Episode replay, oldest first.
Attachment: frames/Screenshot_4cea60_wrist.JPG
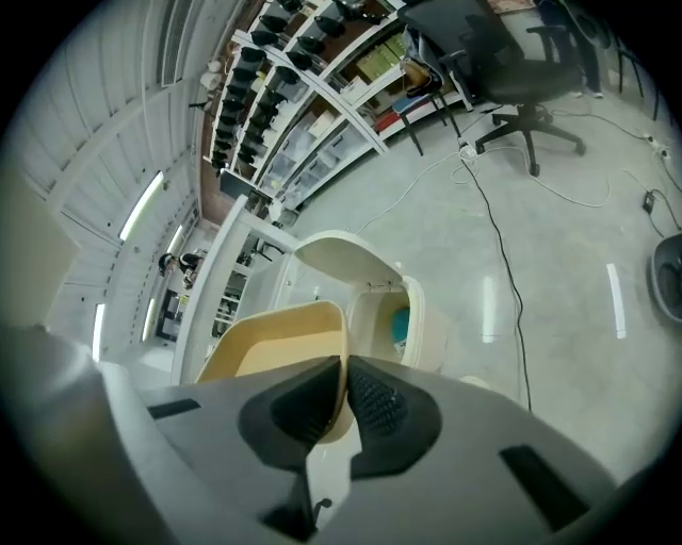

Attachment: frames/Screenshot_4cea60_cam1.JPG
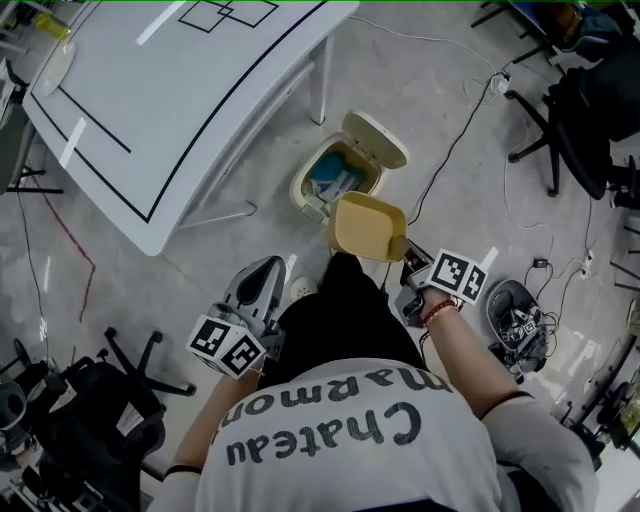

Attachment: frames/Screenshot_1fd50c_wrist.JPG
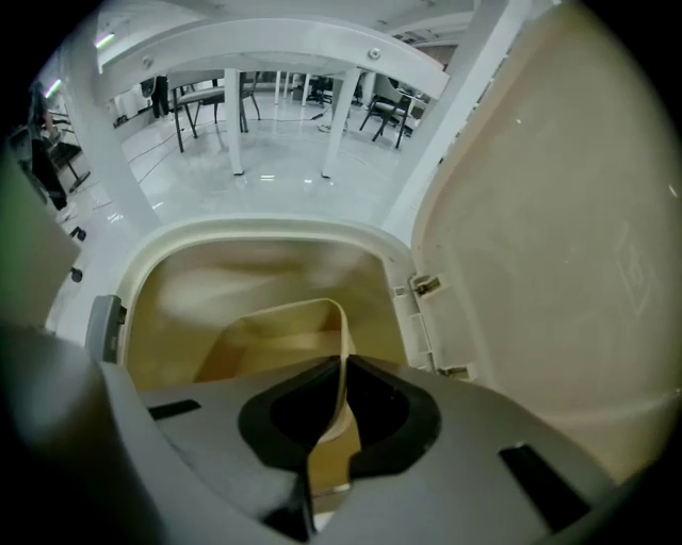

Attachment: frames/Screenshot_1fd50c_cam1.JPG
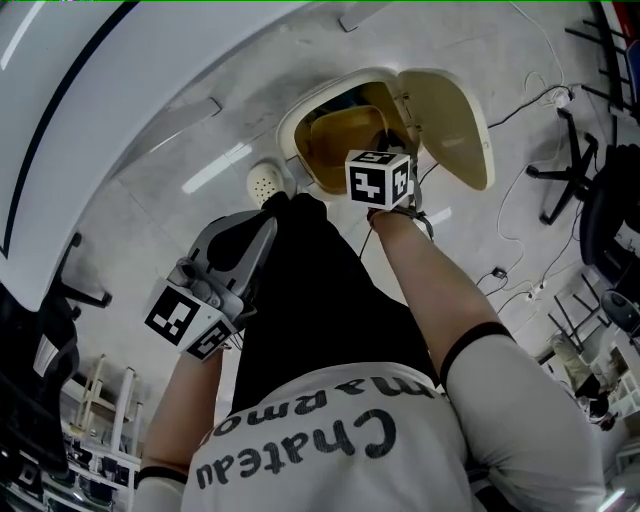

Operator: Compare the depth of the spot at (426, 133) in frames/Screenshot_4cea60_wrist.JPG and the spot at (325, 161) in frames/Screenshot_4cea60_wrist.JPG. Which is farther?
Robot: spot at (325, 161) in frames/Screenshot_4cea60_wrist.JPG
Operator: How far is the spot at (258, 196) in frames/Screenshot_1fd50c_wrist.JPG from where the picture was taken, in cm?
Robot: 68.6
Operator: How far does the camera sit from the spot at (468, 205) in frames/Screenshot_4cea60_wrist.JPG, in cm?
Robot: 67.8
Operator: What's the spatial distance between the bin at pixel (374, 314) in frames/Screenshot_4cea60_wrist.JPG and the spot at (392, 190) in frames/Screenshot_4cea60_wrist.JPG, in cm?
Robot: 107.3
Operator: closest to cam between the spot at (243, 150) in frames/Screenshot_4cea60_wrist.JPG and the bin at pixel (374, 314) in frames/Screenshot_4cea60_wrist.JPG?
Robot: bin at pixel (374, 314) in frames/Screenshot_4cea60_wrist.JPG
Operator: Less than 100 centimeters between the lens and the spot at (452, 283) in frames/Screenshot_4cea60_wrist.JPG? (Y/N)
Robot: Y.
